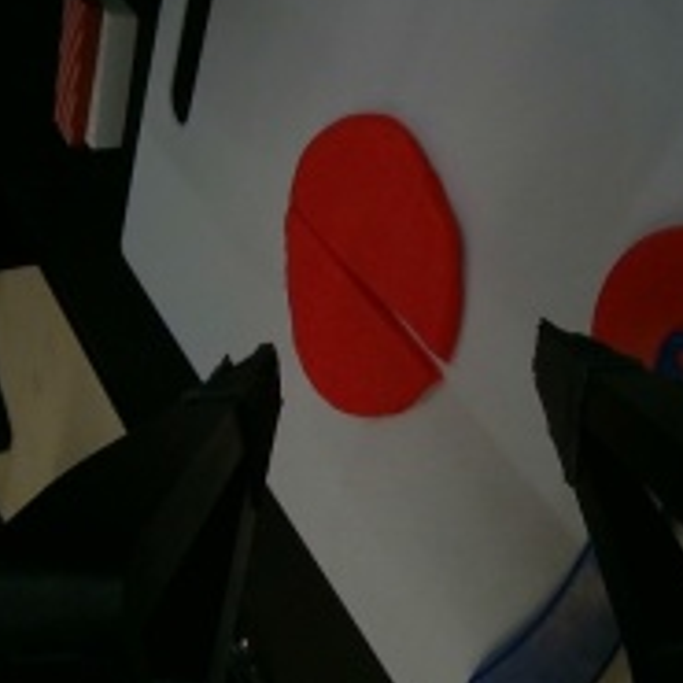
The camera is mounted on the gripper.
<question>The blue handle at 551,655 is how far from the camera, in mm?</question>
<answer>238 millimeters</answer>
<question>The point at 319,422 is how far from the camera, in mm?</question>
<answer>313 millimeters</answer>
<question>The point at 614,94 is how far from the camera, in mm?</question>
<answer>187 millimeters</answer>
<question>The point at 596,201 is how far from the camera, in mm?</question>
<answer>198 millimeters</answer>
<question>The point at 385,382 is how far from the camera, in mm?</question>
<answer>275 millimeters</answer>
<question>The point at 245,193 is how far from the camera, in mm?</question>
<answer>324 millimeters</answer>
